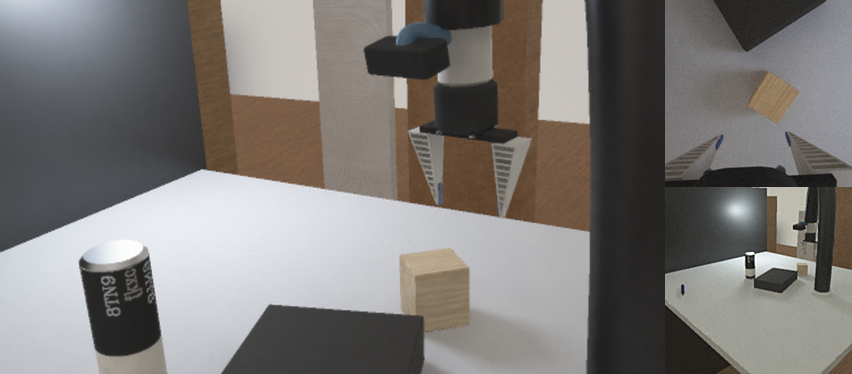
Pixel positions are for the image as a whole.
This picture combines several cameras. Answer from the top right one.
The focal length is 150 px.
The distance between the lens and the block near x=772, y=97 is 190 millimetres.
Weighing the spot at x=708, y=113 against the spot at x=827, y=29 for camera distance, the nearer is the spot at x=827, y=29.
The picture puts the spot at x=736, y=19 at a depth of 189 millimetres.
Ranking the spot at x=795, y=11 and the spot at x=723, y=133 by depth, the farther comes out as the spot at x=723, y=133.
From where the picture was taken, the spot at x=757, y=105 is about 193 millimetres away.
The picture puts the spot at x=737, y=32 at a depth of 192 millimetres.
